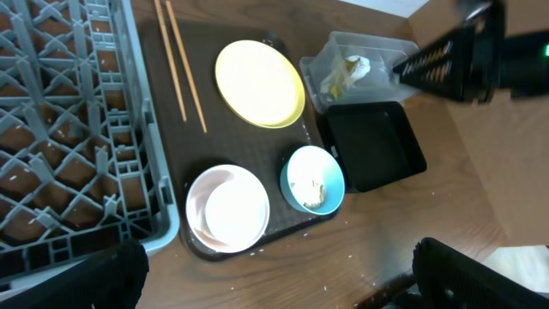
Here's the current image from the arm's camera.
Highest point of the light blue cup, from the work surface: 4 centimetres.
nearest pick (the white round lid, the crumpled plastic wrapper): The white round lid.
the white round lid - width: 8 centimetres.
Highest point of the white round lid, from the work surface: 4 centimetres.
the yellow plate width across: 19 centimetres.
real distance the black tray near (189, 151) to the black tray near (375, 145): 43 centimetres.
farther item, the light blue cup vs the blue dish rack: The light blue cup.
